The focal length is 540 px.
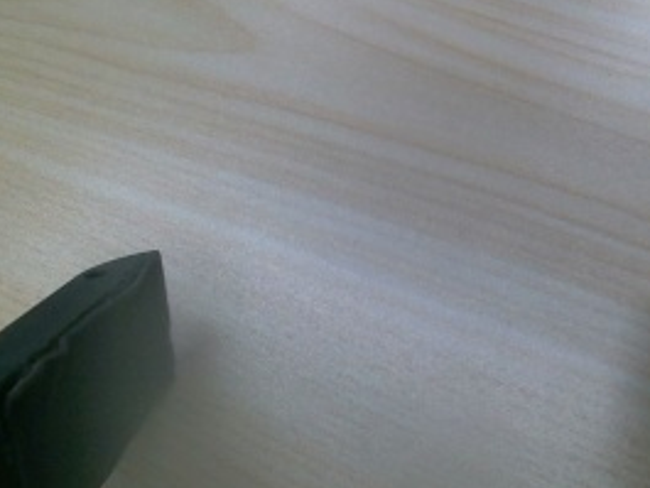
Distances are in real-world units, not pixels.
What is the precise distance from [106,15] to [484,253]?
14.1 centimetres

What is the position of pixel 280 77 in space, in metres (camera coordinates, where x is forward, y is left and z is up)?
(0.157, 0.012, 0.049)

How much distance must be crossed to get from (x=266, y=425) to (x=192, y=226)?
0.054 m

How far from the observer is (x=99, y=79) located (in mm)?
166

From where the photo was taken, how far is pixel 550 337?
0.384 ft

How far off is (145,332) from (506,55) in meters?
0.123

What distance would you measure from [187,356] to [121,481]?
0.029 meters

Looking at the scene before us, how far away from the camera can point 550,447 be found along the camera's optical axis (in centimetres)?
10.8

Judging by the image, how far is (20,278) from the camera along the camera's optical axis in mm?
143

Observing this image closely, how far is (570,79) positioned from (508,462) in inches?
4.07

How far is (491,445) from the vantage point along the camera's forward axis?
0.110 meters

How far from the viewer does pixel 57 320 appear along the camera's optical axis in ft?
0.239

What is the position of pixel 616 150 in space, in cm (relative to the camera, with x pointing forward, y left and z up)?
(13.3, -7.7, 2.5)

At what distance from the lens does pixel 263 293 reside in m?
0.132

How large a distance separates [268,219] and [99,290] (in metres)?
0.063

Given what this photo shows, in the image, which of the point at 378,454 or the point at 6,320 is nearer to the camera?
the point at 378,454

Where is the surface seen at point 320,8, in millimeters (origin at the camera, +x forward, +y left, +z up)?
(166, 1, 74)

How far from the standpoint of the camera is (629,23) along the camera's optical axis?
14.9 centimetres

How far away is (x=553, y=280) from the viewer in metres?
0.122

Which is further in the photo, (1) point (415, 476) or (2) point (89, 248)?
(2) point (89, 248)

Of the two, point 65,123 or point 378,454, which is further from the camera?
point 65,123
